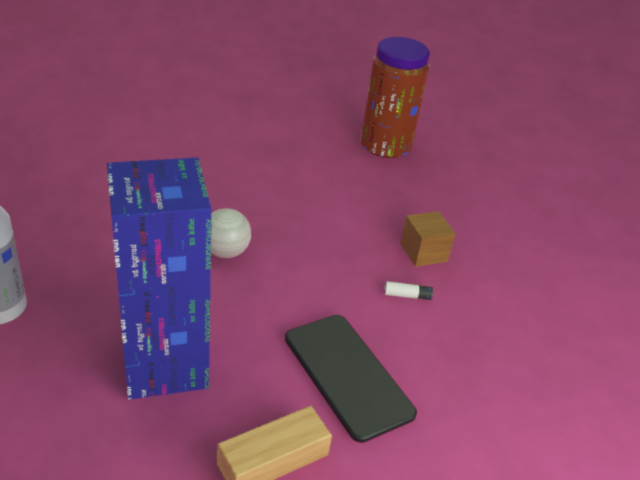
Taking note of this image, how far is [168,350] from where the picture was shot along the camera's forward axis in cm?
63.0

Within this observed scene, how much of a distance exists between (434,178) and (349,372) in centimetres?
37.1

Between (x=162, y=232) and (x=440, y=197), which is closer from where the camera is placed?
(x=162, y=232)

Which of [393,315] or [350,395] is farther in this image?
[393,315]

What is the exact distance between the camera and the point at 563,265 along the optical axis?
868 millimetres

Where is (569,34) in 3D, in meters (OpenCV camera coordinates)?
(0.473, -0.389, 1.412)

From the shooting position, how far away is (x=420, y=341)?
0.750 metres

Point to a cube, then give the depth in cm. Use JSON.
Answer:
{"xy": [427, 238], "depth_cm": 81.5}

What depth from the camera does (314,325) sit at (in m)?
0.740

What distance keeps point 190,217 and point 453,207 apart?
47.0 centimetres

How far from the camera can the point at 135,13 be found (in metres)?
1.282

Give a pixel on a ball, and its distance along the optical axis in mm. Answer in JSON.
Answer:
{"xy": [229, 233], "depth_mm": 781}

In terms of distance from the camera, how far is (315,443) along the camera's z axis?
610 mm

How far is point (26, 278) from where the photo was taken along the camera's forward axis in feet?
2.495

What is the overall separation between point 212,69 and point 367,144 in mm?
306

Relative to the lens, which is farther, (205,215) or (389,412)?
(389,412)

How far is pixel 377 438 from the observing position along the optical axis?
25.72 inches

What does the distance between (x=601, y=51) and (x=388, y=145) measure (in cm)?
60.8

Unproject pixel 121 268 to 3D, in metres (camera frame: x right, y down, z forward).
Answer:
(-0.149, 0.021, 0.560)
